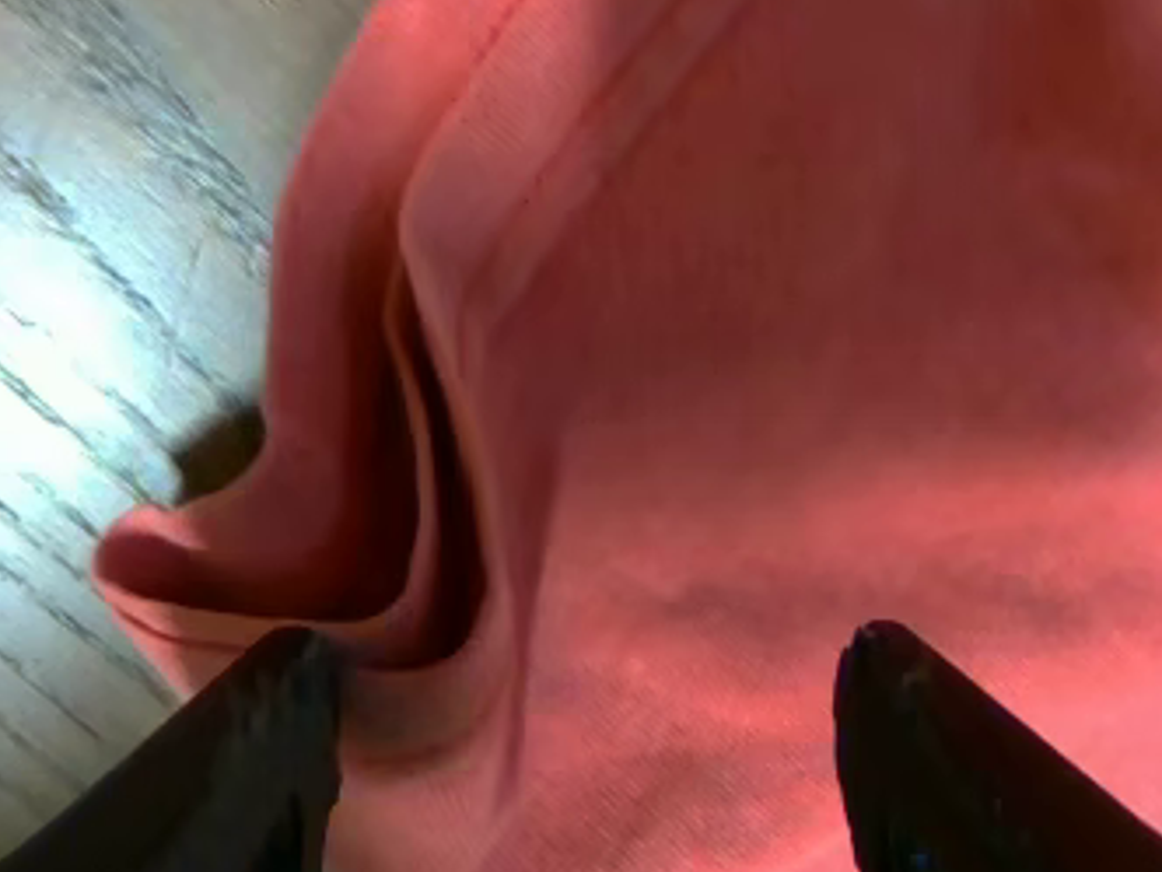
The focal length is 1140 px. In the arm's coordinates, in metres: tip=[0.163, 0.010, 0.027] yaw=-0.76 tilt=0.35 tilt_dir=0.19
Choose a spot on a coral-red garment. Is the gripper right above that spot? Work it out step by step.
Coral-red garment: at (848, 299)
Going straight down, the gripper lands at: (516, 522)
Gap right in the image ≈ 0.038 m
Gap up in the image ≈ 0.025 m
Image right, in the arm's axes = (cos(yaw), sin(yaw)) = (cos(-0.76), sin(-0.76)) = (0.725, -0.689)
Image up, in the arm's axes = (-sin(yaw), cos(yaw)) = (0.689, 0.725)
Move = gap right · image right + gap up · image up = 0.038 · (0.725, -0.689) + 0.025 · (0.689, 0.725) = (0.045, -0.008) m
New position = tip + move = (0.163, 0.010) + (0.045, -0.008) = (0.208, 0.002) m
Length of the move = √(0.045² + (-0.008)²) = 0.046 m
Lined up (within 0.02 m)? 0.046 ≥ 0.02, so no
